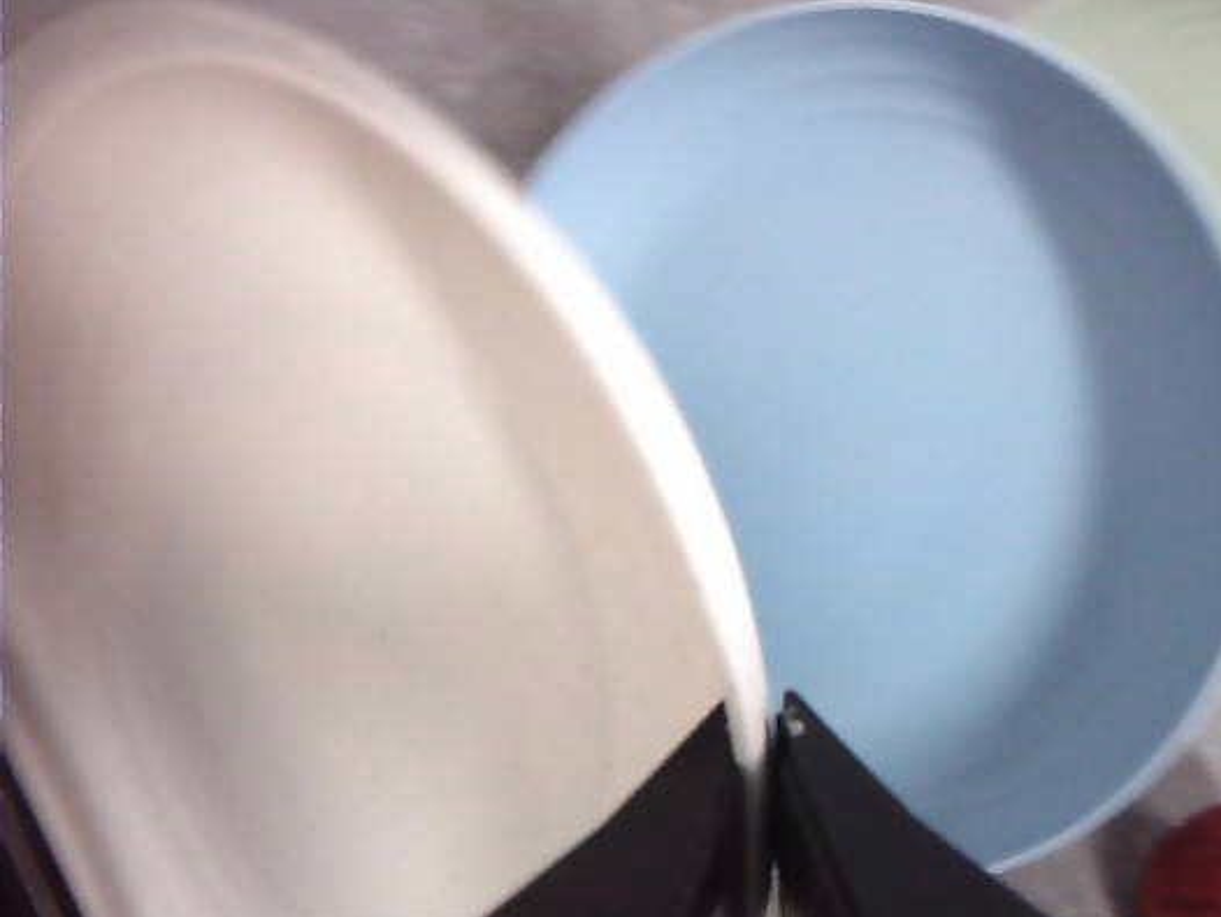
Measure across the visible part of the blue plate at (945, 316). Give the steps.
Real size ~ 17.3 cm
Opposite edges: (781, 11), (1153, 773)
Apparent size = sqrt((1153 - 781)**2 + (773 - 11)**2) = 848 px
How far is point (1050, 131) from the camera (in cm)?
21.3
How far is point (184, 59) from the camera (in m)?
0.14
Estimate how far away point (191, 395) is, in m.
0.17
